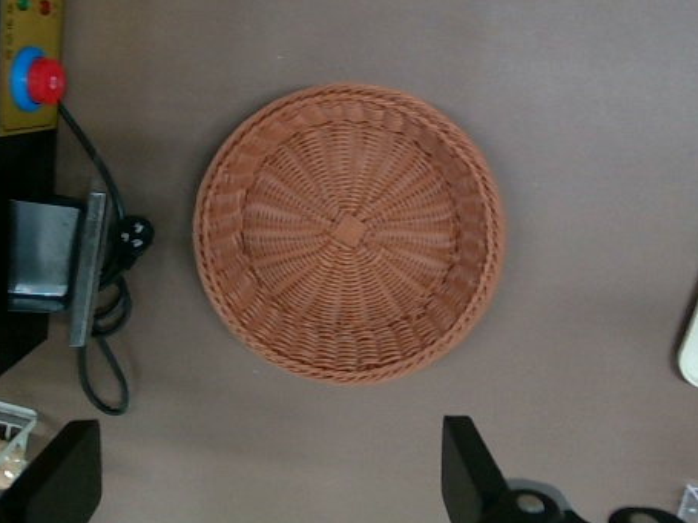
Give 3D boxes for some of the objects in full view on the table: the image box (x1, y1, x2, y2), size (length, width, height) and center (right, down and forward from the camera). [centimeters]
1. round wicker basket: [193, 84, 503, 383]; [28.1, 27.9, 5.5]; [0.0, -2.8, 58.5] cm

